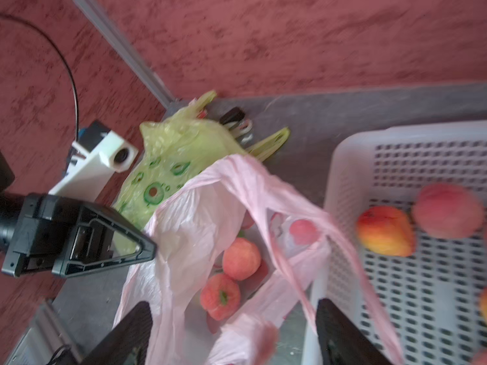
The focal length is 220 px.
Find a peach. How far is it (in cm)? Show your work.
Pixel: (447, 210)
Edges: (448, 183), (448, 238)
Size in pixels = 238 - 183 = 55 px
Real size ≈ 6.3 cm
Distance = focal length × real size / size in pixels = 220 × 6.3 / 55 = 25.2 cm
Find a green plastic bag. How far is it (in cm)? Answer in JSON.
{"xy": [187, 142], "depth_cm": 56.9}
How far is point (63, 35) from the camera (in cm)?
57.7
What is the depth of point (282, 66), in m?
0.52
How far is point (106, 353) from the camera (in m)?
0.06
